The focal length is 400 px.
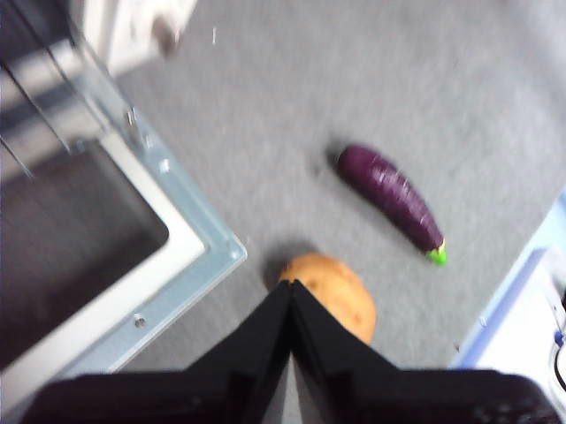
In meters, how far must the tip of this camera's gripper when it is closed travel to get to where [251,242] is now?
0.236

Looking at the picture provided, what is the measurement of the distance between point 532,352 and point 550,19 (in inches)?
21.11

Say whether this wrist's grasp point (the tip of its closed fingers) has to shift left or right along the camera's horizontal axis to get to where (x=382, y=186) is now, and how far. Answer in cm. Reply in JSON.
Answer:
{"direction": "right", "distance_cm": 9.1}

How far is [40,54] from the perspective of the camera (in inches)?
9.51

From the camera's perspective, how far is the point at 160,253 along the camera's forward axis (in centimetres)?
27.4

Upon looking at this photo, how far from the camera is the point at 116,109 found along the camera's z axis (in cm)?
27.8

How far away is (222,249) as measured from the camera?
0.292 meters

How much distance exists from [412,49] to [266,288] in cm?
34.5

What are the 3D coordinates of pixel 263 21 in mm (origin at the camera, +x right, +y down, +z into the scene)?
(-26, -188, 396)

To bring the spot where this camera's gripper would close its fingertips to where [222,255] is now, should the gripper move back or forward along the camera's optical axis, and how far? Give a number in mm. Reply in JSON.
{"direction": "forward", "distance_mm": 168}

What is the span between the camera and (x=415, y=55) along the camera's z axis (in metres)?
0.493

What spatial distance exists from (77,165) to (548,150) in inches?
24.64

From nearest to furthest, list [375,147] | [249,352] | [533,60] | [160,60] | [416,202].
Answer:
[249,352] → [160,60] → [416,202] → [375,147] → [533,60]

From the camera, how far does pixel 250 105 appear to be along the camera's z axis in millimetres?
377

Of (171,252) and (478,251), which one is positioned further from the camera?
(478,251)

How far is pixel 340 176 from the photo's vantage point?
414mm

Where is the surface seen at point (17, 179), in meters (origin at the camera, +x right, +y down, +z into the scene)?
(-0.190, -0.023, 0.281)

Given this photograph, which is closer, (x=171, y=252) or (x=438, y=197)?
(x=171, y=252)

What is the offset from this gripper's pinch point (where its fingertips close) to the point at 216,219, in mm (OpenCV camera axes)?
(-55, -24, 172)

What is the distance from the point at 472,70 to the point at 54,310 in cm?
55.2

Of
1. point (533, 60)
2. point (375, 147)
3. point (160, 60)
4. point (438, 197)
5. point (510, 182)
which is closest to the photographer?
point (160, 60)

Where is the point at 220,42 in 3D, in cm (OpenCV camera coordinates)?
(-6.4, -15.6, 37.1)

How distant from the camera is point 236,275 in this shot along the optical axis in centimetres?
34.6

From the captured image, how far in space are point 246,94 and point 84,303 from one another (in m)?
0.224

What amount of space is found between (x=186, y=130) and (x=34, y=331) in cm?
18.7

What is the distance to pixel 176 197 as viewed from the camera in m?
0.287

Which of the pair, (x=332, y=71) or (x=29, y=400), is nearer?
(x=29, y=400)
